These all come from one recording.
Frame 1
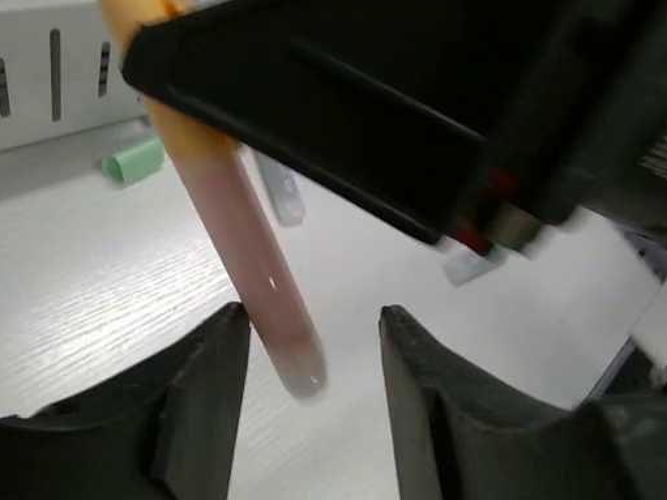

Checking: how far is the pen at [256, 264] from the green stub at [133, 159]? 28.6cm.
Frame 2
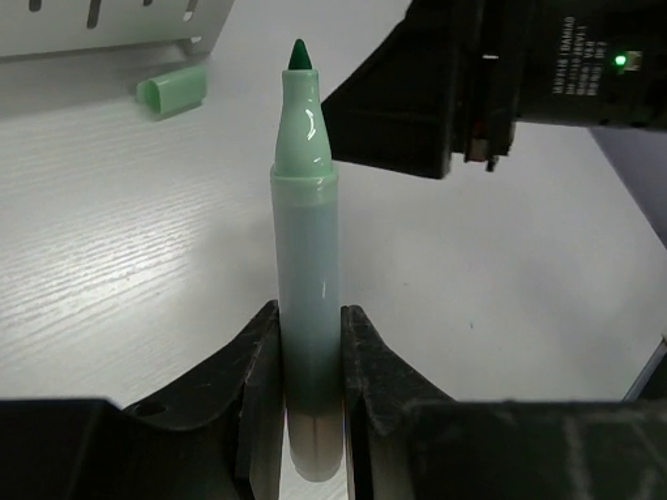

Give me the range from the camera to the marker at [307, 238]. 10.4cm.
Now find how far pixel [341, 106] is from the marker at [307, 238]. 14.4cm.
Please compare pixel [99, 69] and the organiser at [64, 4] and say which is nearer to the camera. The organiser at [64, 4].
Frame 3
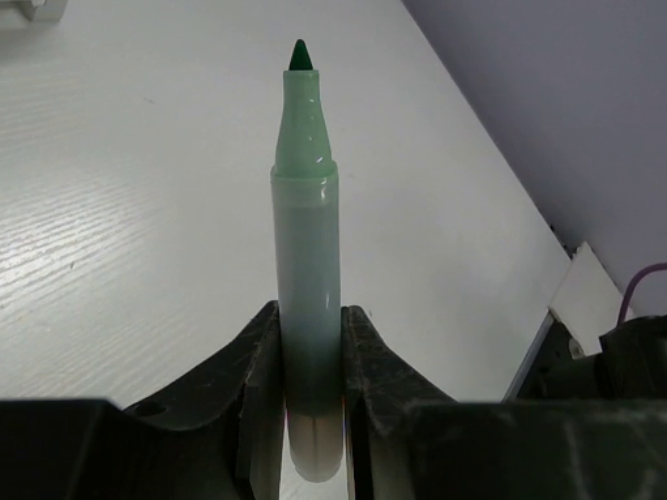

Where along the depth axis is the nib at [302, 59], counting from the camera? 10.3cm.
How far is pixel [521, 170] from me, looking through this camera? 71.0cm.
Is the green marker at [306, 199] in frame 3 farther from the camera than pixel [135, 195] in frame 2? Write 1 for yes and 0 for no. 0
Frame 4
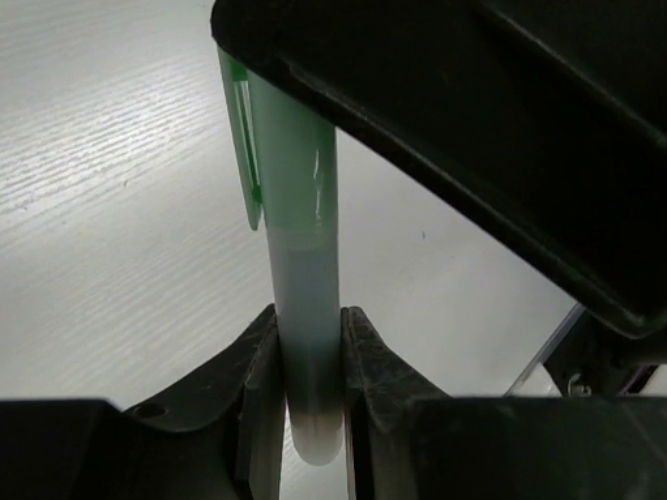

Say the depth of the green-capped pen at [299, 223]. 9.8cm.
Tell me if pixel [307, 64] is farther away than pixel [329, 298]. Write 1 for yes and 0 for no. 0
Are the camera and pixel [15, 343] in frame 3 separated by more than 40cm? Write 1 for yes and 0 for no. 0
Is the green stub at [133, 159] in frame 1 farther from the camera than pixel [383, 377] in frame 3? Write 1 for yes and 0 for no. 1
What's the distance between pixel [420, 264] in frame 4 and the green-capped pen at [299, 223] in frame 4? 28.6cm.
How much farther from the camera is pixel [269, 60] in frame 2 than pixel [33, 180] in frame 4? 14.8cm.
